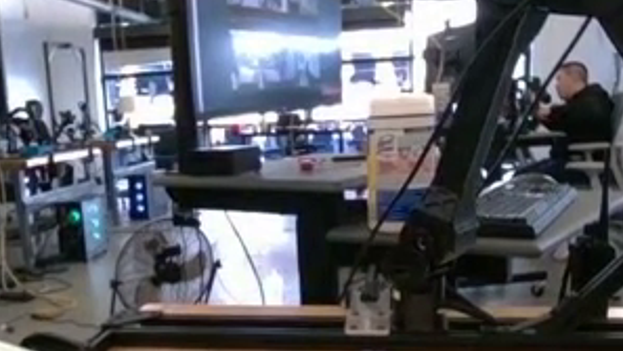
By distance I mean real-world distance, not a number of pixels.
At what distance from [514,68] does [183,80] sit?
754 millimetres

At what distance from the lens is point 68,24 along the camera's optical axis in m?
5.223

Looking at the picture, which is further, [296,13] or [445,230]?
[296,13]

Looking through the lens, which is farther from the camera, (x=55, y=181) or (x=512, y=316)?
(x=55, y=181)

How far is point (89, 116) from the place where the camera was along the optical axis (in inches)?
191.40

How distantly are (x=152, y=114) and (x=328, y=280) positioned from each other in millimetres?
4069

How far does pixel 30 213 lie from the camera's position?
14.127 feet

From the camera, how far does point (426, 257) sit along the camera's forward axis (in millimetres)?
747

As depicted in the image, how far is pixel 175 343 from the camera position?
2.646ft

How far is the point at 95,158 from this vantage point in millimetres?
4809

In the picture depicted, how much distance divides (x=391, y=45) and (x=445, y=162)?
4.314 m

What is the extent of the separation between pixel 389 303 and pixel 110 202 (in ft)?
14.116

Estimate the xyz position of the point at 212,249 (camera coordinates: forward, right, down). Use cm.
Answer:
(343.5, -50.7, 37.7)

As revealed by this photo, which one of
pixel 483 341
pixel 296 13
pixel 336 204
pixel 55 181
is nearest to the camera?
pixel 483 341

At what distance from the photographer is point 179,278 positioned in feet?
11.148

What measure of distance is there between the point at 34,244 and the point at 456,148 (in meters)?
4.222

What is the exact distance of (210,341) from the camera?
0.801 meters

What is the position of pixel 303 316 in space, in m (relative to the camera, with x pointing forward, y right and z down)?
(0.850, -0.011, 0.179)

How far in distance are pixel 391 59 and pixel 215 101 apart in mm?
3670

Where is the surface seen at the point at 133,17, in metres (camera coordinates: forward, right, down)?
(5.126, -1.333, -1.161)

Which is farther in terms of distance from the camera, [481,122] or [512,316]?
[512,316]

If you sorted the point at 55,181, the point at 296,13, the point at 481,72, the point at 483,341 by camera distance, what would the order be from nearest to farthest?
the point at 481,72
the point at 483,341
the point at 296,13
the point at 55,181

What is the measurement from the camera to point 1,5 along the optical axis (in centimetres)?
509.8
